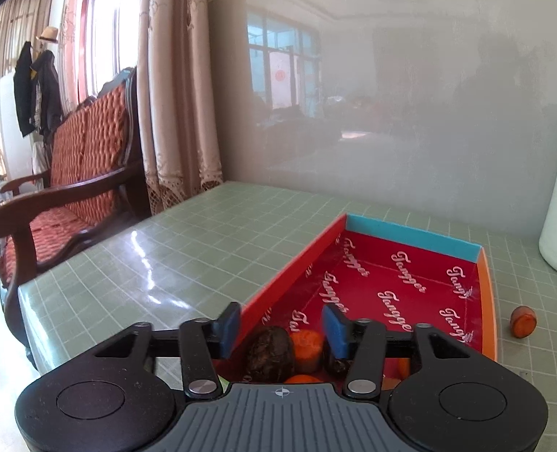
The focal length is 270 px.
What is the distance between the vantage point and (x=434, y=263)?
26.4cm

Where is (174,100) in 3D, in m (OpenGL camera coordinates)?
(-0.253, 0.311, -0.581)

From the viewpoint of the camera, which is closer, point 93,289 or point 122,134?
point 93,289

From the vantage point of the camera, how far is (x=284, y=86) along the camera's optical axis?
21.07 inches

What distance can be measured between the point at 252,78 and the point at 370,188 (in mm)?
368

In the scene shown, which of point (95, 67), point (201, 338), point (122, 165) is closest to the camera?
point (201, 338)

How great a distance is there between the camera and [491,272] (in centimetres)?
27.2

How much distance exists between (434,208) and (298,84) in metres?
0.370

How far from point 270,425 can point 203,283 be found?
0.259 meters

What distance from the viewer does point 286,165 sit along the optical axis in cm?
60.8

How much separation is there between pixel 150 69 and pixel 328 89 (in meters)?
0.423

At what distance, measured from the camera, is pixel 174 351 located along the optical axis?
0.086m

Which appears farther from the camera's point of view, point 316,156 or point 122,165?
point 122,165

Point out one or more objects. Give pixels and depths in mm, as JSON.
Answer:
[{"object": "red box", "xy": [387, 278], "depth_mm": 281}, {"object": "dark brown fruit", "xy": [270, 354], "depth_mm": 157}, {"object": "orange fruit", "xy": [307, 349], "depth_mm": 177}]

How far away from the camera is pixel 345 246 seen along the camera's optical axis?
322 mm

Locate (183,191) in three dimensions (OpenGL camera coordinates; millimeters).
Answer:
(-241, 89, -661)

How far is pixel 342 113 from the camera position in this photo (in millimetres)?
492

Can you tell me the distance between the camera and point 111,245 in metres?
0.376
